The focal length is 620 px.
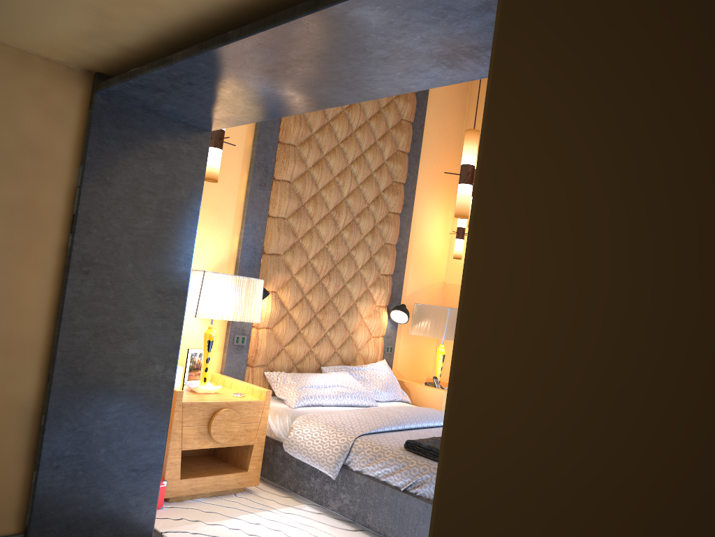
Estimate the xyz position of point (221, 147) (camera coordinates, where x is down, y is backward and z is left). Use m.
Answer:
(-0.81, -3.76, 0.83)

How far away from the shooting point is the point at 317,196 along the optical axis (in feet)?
16.8

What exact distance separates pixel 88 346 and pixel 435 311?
139 inches

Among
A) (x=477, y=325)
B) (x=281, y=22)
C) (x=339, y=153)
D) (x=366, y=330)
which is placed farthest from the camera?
(x=366, y=330)

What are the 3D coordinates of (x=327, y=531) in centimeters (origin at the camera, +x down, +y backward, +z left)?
(146, -363, 17)

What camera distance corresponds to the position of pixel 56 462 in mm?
2682

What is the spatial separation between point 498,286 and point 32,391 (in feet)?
8.65

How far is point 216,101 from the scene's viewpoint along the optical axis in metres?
2.57

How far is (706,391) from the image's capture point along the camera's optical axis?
39cm

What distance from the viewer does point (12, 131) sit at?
8.23 ft

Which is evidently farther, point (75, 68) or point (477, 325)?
point (75, 68)

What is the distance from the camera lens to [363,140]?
5.44 metres

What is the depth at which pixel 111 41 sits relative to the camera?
7.58ft

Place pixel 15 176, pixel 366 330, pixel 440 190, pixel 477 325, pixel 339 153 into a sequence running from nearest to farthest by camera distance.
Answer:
pixel 477 325 < pixel 15 176 < pixel 339 153 < pixel 366 330 < pixel 440 190

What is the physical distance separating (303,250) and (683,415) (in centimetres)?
473

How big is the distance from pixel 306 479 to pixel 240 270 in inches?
63.5

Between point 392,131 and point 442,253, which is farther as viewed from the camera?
point 442,253

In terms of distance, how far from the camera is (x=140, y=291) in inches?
114

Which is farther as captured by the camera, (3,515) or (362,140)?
(362,140)

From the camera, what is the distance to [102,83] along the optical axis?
2.63 meters

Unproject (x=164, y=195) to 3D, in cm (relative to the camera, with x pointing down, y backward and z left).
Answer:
(-41, -294, 92)

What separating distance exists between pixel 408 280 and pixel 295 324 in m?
1.51

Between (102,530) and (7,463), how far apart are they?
55cm
